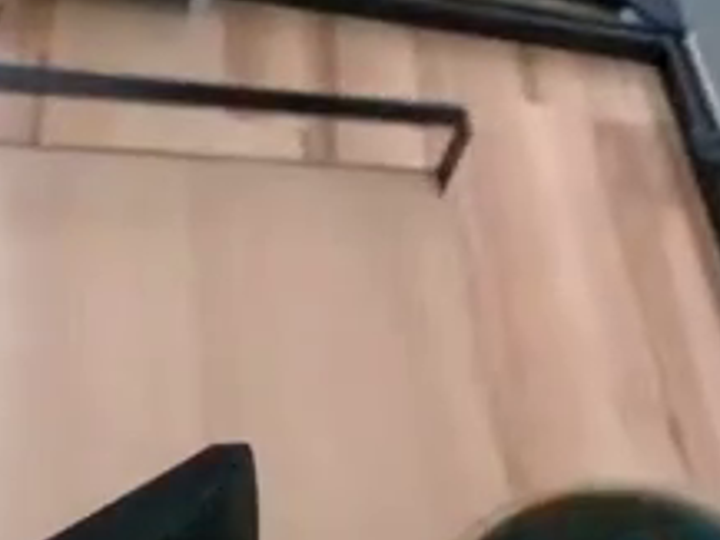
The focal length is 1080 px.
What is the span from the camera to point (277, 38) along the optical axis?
0.654 m

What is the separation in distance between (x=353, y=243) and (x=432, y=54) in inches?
13.15

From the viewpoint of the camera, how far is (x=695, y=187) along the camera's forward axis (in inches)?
26.18

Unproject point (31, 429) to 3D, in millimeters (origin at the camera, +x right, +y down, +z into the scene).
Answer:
(-89, 44, 309)

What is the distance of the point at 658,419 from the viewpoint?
1.794 ft

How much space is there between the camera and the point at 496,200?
61.7 centimetres

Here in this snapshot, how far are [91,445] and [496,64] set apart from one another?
0.452m

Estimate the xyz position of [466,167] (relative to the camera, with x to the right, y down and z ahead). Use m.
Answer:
(0.063, -0.059, 0.626)

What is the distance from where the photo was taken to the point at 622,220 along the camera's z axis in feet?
2.068

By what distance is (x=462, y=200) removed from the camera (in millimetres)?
610

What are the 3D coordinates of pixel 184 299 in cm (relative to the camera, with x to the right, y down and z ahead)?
(-5.4, 1.0, 34.7)

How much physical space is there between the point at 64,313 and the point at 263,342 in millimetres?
59

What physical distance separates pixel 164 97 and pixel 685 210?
395mm

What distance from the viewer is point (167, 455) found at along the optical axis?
1.027 ft

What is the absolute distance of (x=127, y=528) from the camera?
0.086 metres

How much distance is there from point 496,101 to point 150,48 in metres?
0.206

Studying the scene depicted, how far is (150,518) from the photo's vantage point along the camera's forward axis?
0.088 metres

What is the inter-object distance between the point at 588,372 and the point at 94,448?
31.2 centimetres
